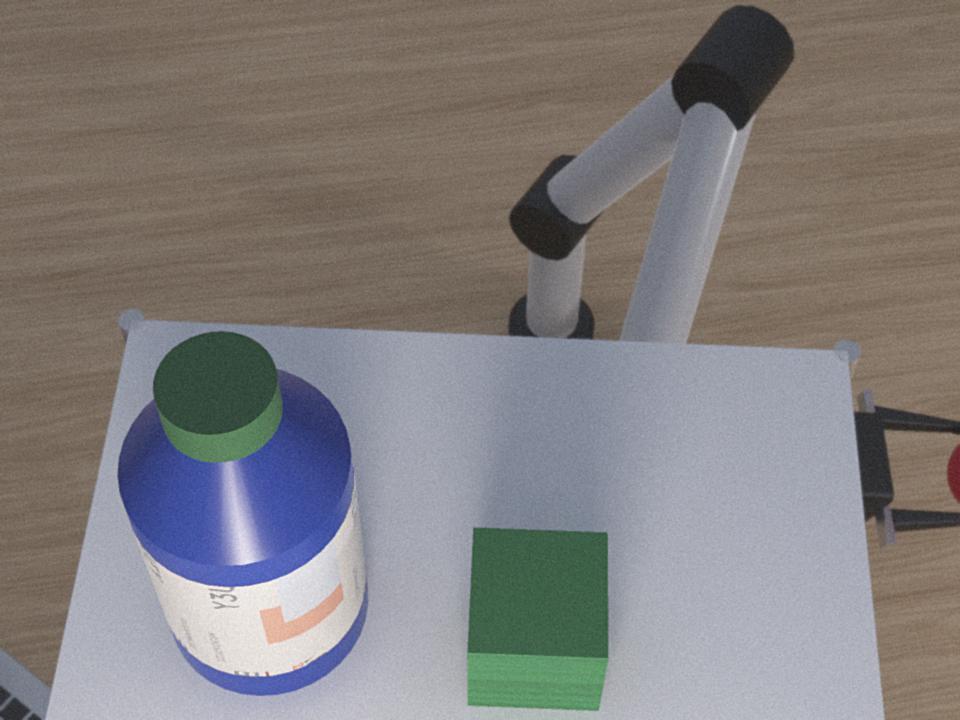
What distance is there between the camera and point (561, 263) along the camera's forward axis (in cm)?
114.8

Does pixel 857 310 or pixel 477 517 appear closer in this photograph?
pixel 477 517

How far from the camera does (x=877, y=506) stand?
1.020 meters

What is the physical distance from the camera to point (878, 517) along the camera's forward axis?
1031 mm

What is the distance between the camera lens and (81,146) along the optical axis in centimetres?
138.8

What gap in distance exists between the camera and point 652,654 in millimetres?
468

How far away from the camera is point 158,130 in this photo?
139.9 cm

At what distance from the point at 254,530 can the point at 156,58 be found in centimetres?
113.8

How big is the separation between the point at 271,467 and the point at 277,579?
3.4 cm

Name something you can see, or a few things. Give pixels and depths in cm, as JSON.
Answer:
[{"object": "bottle", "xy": [246, 516], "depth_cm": 38.5}]

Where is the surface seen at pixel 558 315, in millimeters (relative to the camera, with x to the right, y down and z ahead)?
(61, -34, 1203)

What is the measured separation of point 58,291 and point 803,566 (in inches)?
36.94

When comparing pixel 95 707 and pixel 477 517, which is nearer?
pixel 95 707

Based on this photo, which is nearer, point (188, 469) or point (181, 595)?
point (188, 469)

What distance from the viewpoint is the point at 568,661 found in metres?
0.429

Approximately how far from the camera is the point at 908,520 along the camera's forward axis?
102.4 centimetres

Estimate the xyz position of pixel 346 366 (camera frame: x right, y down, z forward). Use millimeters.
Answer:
(-45, 2, 526)

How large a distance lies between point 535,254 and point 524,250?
0.562ft
